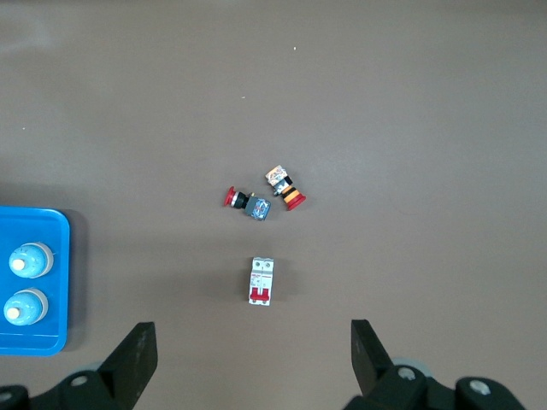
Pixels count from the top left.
<question>Judging from the image, how far is pixel <262, 340> from the white breaker near <261, 281>? (in cm)</question>
<answer>distance from pixel <262, 340> to the white breaker near <261, 281> is roughly 14.1 centimetres</answer>
<question>Need depth of pixel <38, 297> from the camera. (in cm)</question>
<answer>Relative to the camera, pixel <38, 297> sits at a depth of 58.6 centimetres.</answer>
<question>Judging from the image, how far is pixel <526, 91> from pixel <38, 297>? (in cm)</question>
<answer>A string stretched from pixel <526, 91> to pixel <38, 297> would measure 95.5 centimetres.</answer>
<question>If I'm looking through this camera, how far away is the white breaker near <261, 281>? (in cm)</question>
<answer>The photo places the white breaker near <261, 281> at a depth of 54.2 centimetres.</answer>
<question>Estimate the camera's range to pixel <526, 91>. (in cm)</question>
<answer>Pixel <526, 91> appears at a camera distance of 59.4 centimetres.</answer>
<question>distance pixel <163, 340> and pixel <58, 169>
(in cm)</question>
<answer>The real-world distance between pixel <163, 340> and pixel <58, 169> is approximately 36.8 centimetres.</answer>
